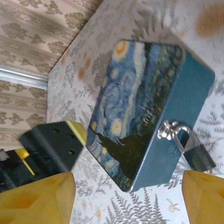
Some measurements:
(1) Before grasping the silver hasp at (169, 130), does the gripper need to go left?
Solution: nope
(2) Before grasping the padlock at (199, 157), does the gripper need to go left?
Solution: nope
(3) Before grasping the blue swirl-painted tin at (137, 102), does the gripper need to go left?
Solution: nope
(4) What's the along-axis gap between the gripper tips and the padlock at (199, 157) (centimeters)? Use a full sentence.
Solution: Along where the gripper points, the separation between its tips and the padlock at (199, 157) is 9.6 cm.
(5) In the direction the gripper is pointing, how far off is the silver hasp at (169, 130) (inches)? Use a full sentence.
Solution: The approach depth from the fingertips to the silver hasp at (169, 130) is about 4.1 in.
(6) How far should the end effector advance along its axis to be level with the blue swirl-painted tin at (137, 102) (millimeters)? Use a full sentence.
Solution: Only counting the approach direction, the blue swirl-painted tin at (137, 102) is forward of the fingertip plane by 131 mm.
